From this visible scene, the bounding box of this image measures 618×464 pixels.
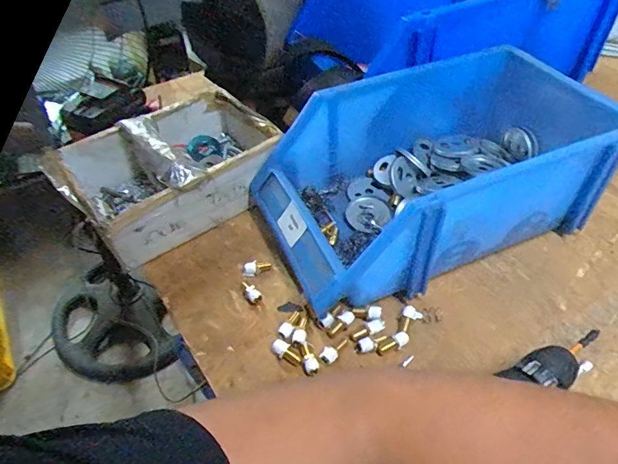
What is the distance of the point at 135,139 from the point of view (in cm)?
51.7

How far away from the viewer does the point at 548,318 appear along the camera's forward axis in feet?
1.369

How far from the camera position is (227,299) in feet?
1.451

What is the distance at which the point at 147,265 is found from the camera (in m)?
0.470

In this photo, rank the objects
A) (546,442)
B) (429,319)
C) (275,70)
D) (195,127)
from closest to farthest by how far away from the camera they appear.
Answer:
(546,442)
(429,319)
(195,127)
(275,70)

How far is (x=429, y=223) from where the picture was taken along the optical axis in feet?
1.171

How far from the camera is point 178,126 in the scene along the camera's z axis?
555 millimetres

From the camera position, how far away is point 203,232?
0.498 meters

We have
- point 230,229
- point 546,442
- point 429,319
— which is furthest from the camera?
point 230,229

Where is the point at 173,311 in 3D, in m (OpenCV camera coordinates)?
(-0.132, 0.077, 0.430)

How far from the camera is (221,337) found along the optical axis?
419 mm

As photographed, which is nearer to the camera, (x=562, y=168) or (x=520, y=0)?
(x=562, y=168)

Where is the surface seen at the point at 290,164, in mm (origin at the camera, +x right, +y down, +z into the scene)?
(-20, -76, 497)

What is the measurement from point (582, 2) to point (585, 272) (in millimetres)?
378

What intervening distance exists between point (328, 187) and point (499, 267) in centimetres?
20.8

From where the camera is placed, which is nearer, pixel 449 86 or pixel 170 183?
pixel 170 183

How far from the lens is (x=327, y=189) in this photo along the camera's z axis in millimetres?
529

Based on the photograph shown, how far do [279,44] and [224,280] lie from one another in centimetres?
37.5

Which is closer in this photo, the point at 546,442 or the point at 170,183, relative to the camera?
the point at 546,442

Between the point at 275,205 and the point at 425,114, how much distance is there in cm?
21.6

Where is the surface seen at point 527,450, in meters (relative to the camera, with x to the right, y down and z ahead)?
(0.108, 0.108, 0.219)

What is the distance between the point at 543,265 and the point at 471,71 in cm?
23.5

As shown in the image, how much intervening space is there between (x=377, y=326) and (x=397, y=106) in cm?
25.6
